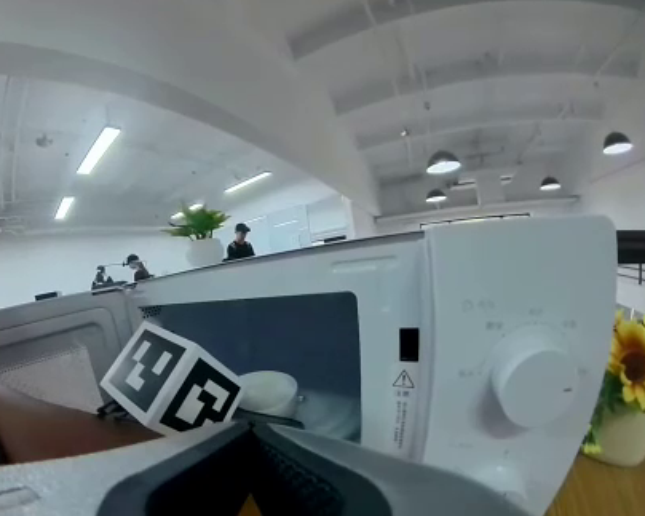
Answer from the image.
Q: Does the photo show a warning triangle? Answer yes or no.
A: Yes
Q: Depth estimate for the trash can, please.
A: Not found
